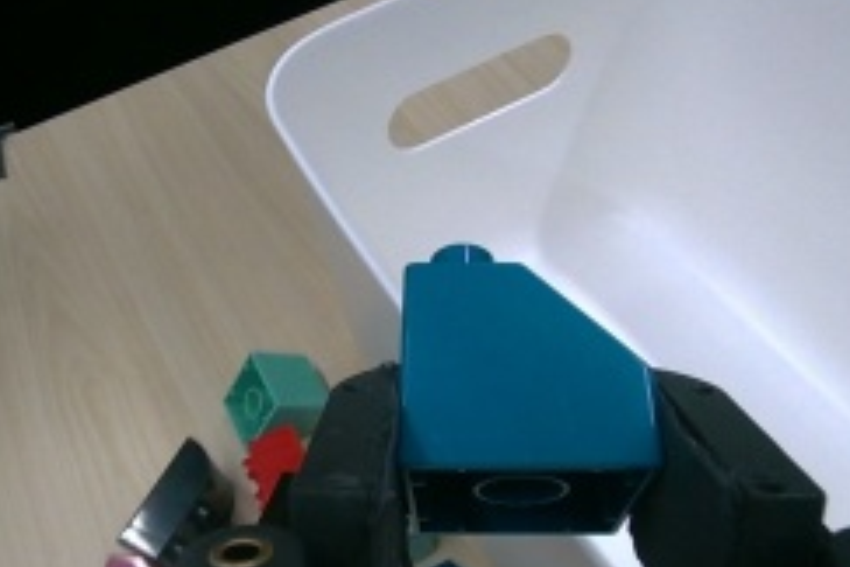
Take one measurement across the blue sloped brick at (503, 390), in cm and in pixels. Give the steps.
Real size ≈ 3.0 cm
Endpoints: (400, 390), (652, 390)
Size in pixels = 652 - 400 = 252 px
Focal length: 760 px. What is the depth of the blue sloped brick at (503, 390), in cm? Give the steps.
Distance = focal length × real size / size in pixels = 760 × 3.0 / 252 = 9.0 cm
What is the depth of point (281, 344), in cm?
36.0
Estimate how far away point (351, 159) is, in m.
0.279
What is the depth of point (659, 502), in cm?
8.8
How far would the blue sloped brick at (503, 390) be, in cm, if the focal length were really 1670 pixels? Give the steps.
Distance = focal length × real size / size in pixels = 1670 × 3.0 / 252 = 19.9 cm
